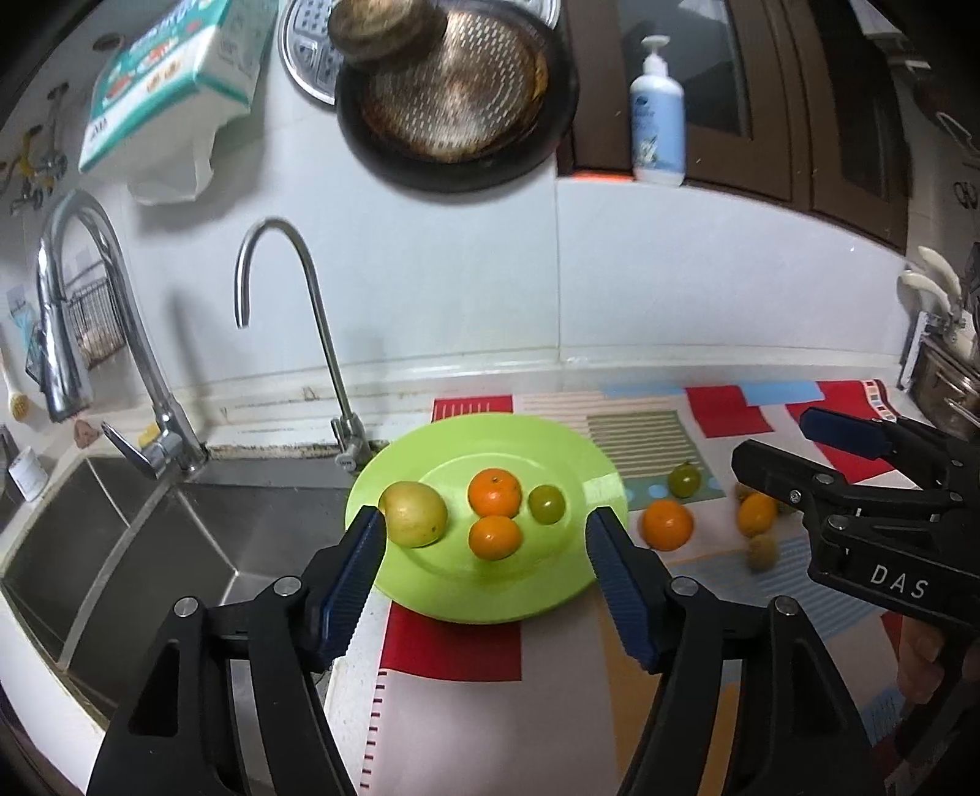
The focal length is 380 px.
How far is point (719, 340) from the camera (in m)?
0.39
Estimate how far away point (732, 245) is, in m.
0.33
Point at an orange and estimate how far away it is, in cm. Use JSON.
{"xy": [668, 523], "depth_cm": 22.9}
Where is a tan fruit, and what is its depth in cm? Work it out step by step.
Location: (416, 518)
Opposite edges: (404, 481), (424, 545)
Size in pixels = √((424 - 404)² + (545 - 481)²) = 67 px
Real size ≈ 4.6 cm
Distance from the camera = focal length × real size / size in pixels = 380 × 4.6 / 67 = 26.1 cm
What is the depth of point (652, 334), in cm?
39.6
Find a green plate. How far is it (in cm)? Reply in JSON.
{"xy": [440, 581], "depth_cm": 22.9}
